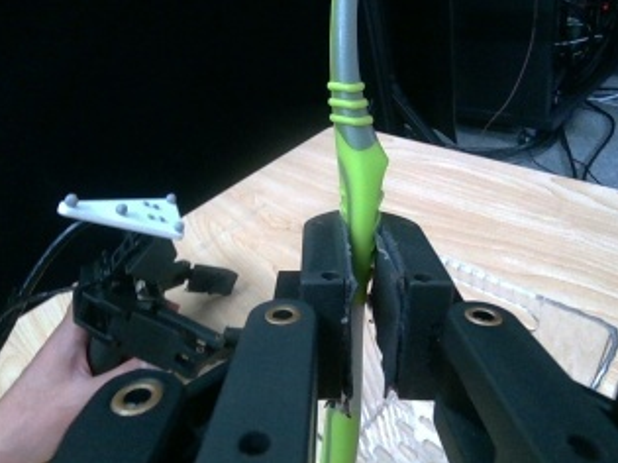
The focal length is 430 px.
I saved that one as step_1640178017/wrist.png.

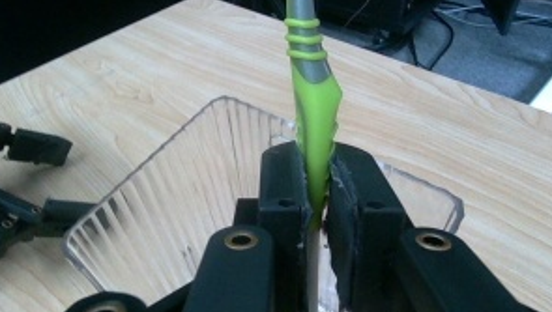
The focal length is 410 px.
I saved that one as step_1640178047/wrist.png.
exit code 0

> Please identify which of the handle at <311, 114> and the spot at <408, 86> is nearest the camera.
handle at <311, 114>
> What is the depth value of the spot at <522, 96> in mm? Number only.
1383
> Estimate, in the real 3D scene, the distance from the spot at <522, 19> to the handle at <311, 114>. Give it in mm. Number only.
2034
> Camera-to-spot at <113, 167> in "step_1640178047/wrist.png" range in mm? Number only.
327
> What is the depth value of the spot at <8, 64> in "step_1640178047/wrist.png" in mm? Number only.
909
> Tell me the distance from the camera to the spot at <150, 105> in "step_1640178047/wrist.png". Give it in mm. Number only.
384
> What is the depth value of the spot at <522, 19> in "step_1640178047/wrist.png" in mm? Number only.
1739
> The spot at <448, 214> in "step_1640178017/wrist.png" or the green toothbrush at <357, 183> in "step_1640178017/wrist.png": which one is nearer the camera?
green toothbrush at <357, 183> in "step_1640178017/wrist.png"
